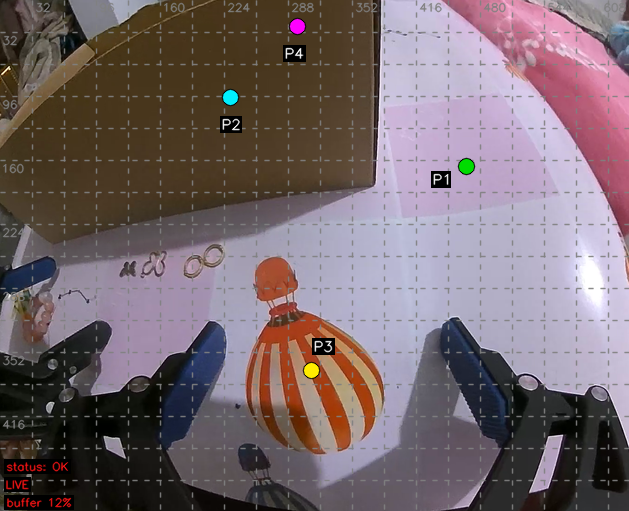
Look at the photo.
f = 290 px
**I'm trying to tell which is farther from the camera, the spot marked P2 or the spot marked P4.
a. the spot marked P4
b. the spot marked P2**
b. the spot marked P2

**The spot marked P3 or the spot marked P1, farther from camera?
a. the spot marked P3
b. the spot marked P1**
b. the spot marked P1

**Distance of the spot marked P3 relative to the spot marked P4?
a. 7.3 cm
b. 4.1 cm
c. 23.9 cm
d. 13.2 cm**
d. 13.2 cm

